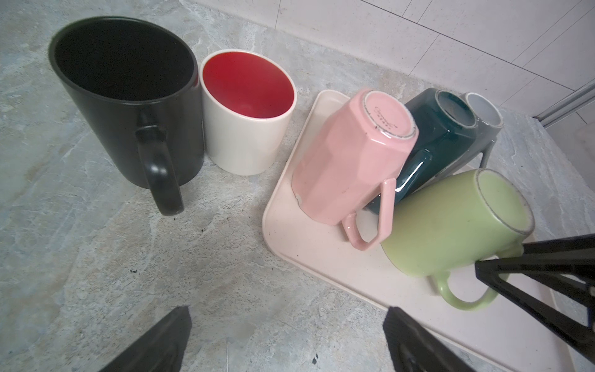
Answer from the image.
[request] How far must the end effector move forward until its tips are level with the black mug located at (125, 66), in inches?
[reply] 5.4 in along the approach axis.
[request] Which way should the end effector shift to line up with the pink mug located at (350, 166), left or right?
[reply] Right, no doubt.
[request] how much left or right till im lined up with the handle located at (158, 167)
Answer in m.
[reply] From here, 0.079 m left.
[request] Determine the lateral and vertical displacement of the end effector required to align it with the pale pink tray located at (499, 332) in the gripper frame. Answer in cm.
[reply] The sideways and vertical offset from the gripper's axis to the pale pink tray located at (499, 332) is 24.5 cm right and 14.6 cm down.
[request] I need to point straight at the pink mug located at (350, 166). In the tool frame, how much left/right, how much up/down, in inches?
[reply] The in-plane displacement from the gripper axis to the pink mug located at (350, 166) amounts to 2.0 in right and 1.4 in up.
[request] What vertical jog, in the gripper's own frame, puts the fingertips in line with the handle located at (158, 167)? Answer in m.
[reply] The TCP, moving up or down in the end effector's frame to center on the handle located at (158, 167), needs to go 0.046 m up.
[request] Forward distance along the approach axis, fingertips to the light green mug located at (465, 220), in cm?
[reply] That'd be 7.9 cm.
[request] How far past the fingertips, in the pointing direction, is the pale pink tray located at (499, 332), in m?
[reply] About 0.083 m.
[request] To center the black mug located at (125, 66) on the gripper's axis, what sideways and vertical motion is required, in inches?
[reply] Aligning the claw with the black mug located at (125, 66) in the gripper frame takes 5.1 in left and 4.0 in up.
